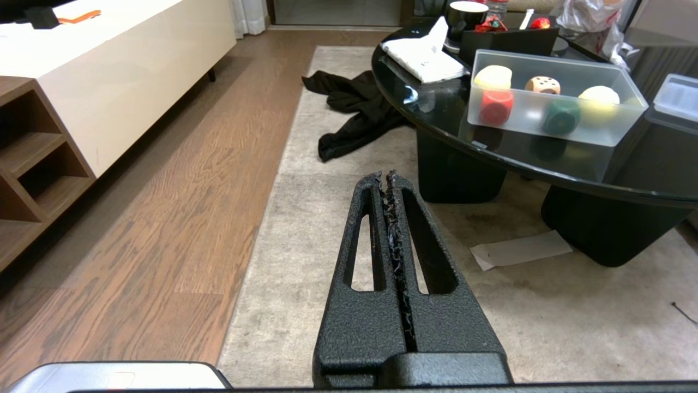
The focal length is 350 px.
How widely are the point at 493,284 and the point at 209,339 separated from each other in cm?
66.7

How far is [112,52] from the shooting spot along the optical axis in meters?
1.032

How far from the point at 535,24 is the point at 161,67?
1180mm

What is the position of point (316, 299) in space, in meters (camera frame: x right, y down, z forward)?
(-0.081, 0.246, 0.843)

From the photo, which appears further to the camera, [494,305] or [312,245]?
[312,245]

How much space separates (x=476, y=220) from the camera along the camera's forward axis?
3.419 feet

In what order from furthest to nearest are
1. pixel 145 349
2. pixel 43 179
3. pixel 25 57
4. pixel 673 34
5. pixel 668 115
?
1. pixel 673 34
2. pixel 43 179
3. pixel 25 57
4. pixel 145 349
5. pixel 668 115

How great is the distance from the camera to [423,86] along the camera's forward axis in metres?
0.743

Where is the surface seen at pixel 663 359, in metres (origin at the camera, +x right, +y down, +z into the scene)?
(0.648, 0.344, 0.735)

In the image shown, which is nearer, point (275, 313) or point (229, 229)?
point (275, 313)

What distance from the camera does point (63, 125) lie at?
0.891 metres

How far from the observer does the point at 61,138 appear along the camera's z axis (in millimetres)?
892

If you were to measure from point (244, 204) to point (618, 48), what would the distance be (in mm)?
1060

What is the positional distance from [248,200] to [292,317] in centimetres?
43.9

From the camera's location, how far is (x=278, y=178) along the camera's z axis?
3.920 ft

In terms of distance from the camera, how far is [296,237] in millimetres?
995

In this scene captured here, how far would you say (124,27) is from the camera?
1.081 m

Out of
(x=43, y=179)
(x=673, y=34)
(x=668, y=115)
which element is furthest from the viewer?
(x=673, y=34)

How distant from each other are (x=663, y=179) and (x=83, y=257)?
4.104 feet

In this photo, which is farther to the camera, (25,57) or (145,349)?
(25,57)

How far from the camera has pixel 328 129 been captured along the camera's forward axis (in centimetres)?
143.5

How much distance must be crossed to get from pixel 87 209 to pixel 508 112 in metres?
1.176

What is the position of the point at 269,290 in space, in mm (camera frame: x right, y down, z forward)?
(-196, 230, 864)
